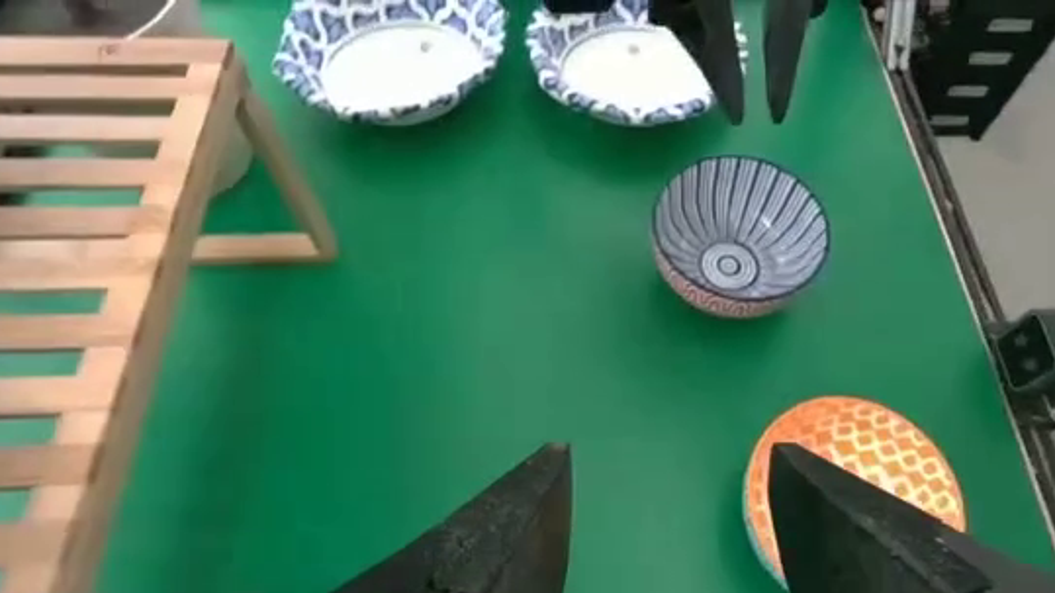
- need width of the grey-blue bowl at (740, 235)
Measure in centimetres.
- 11.7 centimetres
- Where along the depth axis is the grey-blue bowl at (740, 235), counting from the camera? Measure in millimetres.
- 469 millimetres
